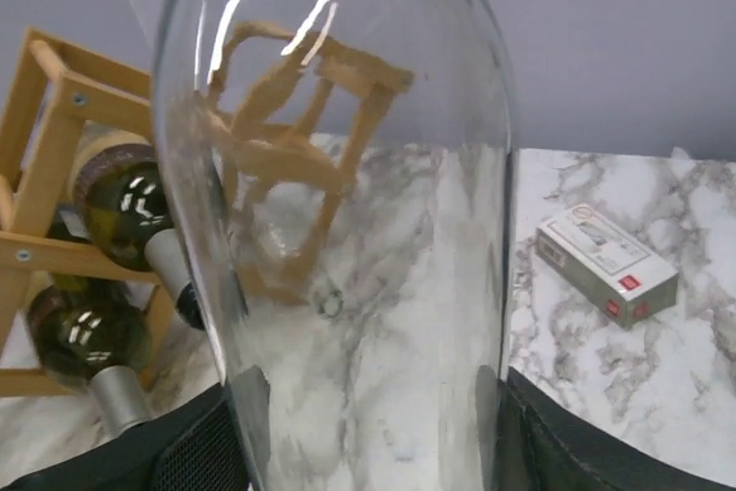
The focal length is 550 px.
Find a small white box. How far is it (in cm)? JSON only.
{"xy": [617, 272], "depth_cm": 42.9}
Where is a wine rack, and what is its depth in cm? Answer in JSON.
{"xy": [94, 88], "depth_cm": 31.0}
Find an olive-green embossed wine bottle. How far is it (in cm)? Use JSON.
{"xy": [90, 333], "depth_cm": 36.4}
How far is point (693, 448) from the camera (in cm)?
36.2
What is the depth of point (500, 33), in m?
0.575
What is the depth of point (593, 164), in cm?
58.2
